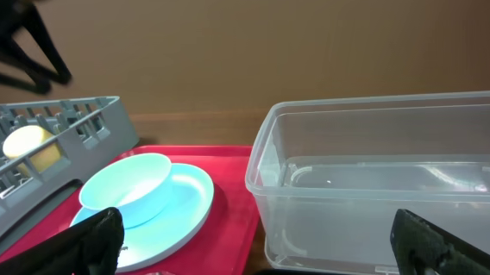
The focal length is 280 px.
side shift to align with the red tray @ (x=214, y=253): 0.047 metres to the left.
fingers to the red tray forward along the gripper's pointing direction: 0.142 metres.
